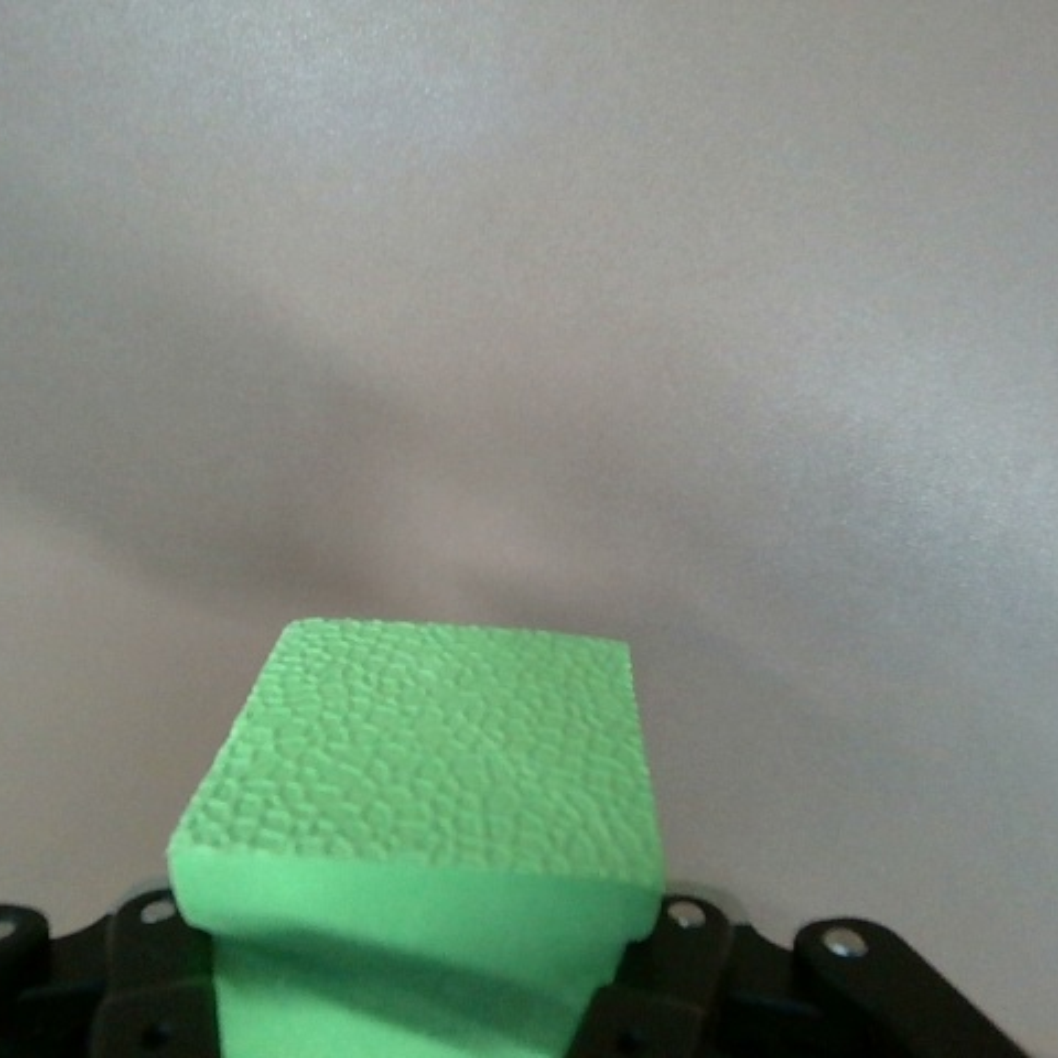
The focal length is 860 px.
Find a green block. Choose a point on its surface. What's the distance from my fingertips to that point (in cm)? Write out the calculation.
Where the fingertips would meet: at (446, 861), depth ≈ 16.4 cm
Green block: at (417, 860), depth ≈ 10.3 cm
Forward = object depth - fingertip depth = 10.3 - 16.4 = -6.1 cm
Right of the fingertips ≈ 0.0 cm
Down from the fingertips ≈ -2.3 cm
Straight-line distance = √(forward² + right² + down²) = √((-6.1)² + 0.0² + (-2.3)²) = 6.5 cm
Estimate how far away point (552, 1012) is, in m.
0.11
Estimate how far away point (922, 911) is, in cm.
29.2
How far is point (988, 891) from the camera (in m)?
0.29
